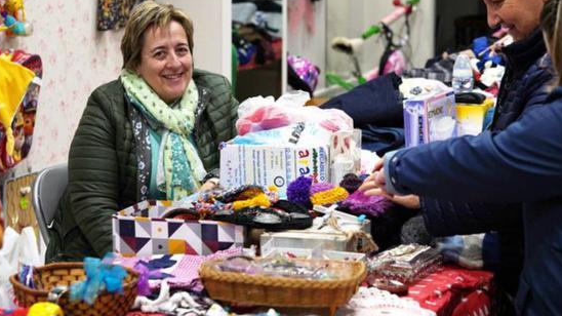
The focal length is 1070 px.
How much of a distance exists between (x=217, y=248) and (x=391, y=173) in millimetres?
561

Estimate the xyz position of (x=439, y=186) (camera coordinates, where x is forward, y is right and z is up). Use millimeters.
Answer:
(2215, 329, -59)

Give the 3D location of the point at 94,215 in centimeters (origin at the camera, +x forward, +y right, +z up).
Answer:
(335, -57, -18)

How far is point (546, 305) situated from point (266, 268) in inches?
23.6

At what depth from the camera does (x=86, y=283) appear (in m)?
2.11

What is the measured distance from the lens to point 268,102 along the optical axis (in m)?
3.36

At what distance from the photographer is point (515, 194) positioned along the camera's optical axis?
6.87ft

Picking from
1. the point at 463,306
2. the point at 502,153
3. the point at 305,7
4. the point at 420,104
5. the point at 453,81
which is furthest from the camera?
the point at 305,7

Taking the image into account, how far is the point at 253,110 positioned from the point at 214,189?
342 mm

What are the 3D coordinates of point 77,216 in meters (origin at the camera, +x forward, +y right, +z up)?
(3.39, -0.63, -0.18)

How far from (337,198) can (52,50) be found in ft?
8.99

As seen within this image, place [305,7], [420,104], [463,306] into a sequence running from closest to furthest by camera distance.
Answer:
[463,306], [420,104], [305,7]

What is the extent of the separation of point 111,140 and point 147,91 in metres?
0.20

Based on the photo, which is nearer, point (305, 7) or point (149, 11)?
point (149, 11)

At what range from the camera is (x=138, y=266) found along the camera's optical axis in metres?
2.48

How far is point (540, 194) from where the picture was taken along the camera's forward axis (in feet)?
6.81

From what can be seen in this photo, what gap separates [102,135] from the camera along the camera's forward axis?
3.44 metres

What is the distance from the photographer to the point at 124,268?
2248mm

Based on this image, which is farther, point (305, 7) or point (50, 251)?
point (305, 7)

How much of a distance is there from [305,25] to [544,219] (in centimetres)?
601

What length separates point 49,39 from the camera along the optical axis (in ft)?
17.3

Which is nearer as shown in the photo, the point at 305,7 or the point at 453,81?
the point at 453,81

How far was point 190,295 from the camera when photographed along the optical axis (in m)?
2.33
